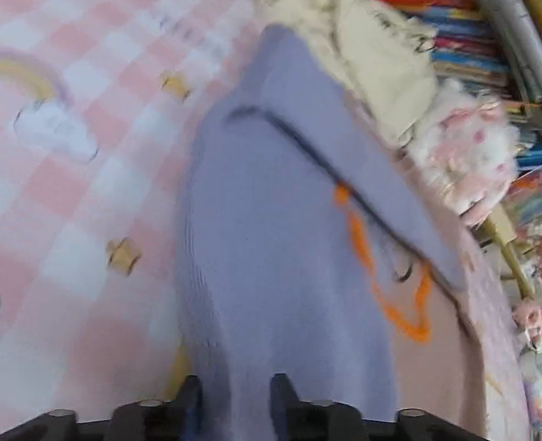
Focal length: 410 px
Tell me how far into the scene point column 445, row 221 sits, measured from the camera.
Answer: It's 49.7cm away.
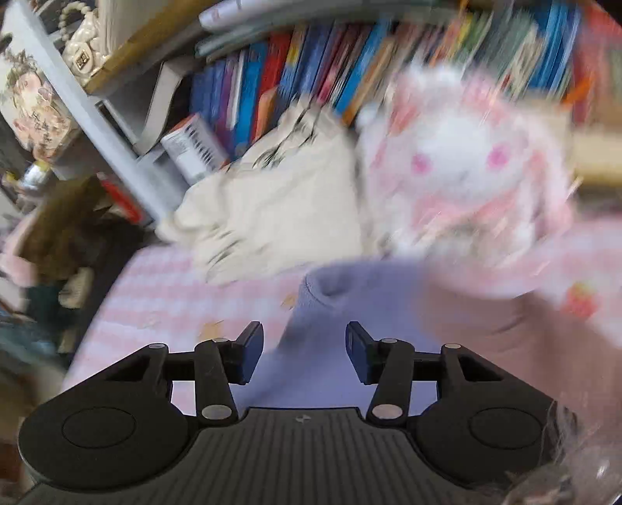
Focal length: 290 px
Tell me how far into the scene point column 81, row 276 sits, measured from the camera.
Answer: It's 49.6cm away.
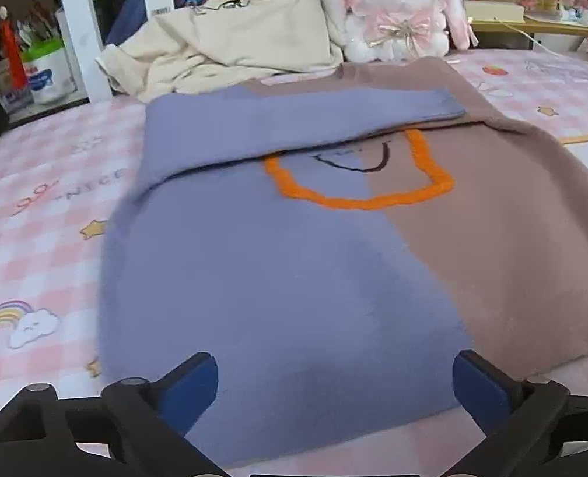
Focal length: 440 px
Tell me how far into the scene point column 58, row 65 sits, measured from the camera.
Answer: It's 59.2cm away.
